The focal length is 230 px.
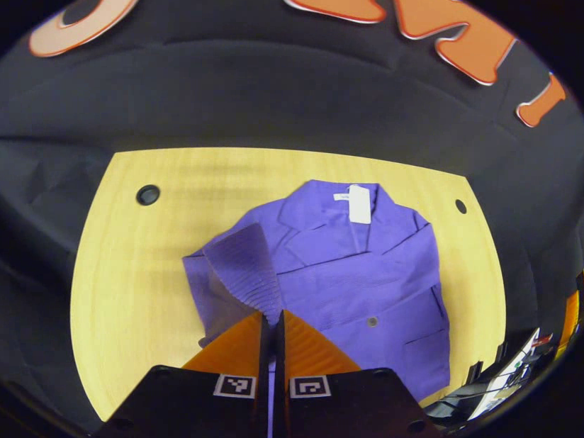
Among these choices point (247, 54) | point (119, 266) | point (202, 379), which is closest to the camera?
point (202, 379)

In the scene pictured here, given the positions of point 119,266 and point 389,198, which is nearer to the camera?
point 119,266

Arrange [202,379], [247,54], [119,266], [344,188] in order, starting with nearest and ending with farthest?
[202,379], [247,54], [119,266], [344,188]

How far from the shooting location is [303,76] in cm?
31.5

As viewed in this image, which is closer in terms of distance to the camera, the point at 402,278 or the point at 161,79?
the point at 161,79

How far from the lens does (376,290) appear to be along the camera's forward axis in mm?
386

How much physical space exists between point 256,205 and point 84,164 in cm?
57.3

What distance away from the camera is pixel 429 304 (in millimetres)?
391

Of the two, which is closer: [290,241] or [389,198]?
[290,241]

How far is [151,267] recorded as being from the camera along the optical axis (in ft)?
1.114

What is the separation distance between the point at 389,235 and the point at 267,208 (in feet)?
0.871

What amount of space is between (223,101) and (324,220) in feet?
1.087

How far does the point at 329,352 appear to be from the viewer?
8.8cm

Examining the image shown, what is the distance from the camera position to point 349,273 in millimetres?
395

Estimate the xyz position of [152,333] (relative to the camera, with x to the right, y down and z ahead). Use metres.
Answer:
(-0.229, 0.218, 0.279)

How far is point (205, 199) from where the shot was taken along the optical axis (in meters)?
0.431

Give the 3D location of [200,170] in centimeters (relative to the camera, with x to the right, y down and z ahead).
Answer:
(-20.2, -12.5, 46.6)

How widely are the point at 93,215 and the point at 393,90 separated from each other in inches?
26.95

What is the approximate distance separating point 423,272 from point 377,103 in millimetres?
406

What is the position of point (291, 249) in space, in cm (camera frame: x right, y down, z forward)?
(0.0, 6.2, 40.1)

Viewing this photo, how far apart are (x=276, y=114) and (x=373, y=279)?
0.415 meters

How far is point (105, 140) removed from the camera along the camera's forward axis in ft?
1.302

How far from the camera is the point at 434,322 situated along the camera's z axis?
0.373m
